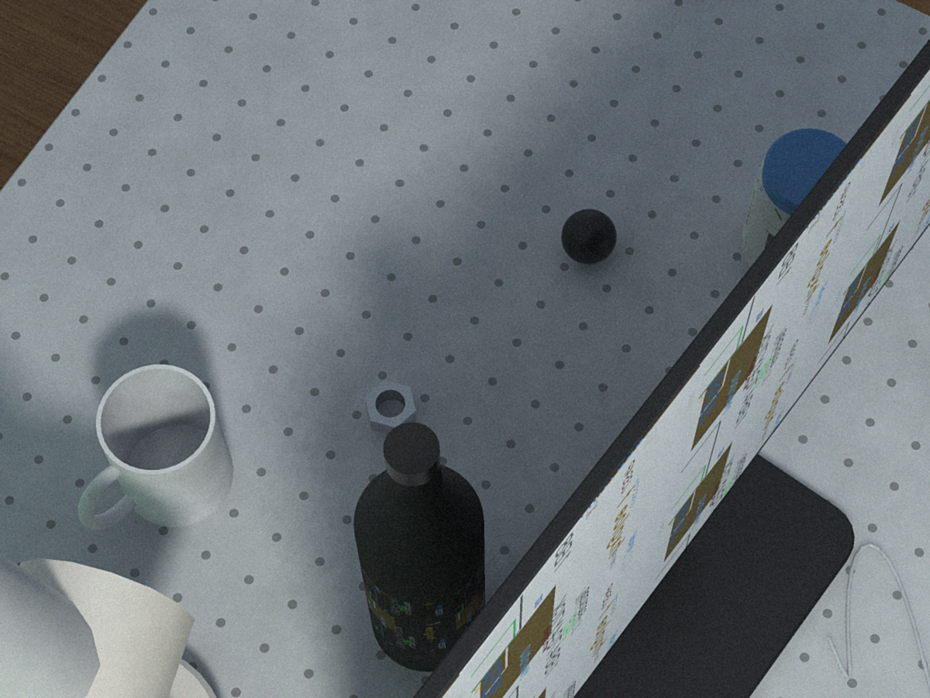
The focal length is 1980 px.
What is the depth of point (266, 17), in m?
1.520
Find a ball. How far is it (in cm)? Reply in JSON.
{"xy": [588, 236], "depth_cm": 139.5}
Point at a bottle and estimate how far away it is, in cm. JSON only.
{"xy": [420, 551], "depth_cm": 111.6}
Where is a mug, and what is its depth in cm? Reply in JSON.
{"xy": [158, 437], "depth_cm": 137.2}
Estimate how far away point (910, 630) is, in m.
1.312
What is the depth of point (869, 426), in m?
1.373
